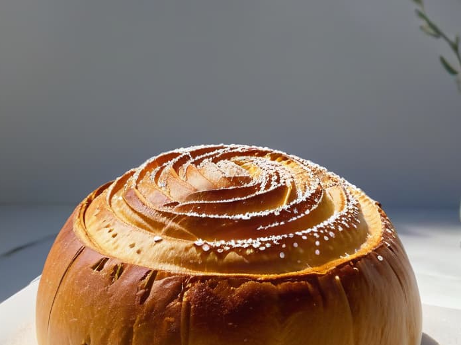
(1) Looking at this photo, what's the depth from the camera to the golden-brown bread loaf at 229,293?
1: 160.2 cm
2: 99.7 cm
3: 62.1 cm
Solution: 3
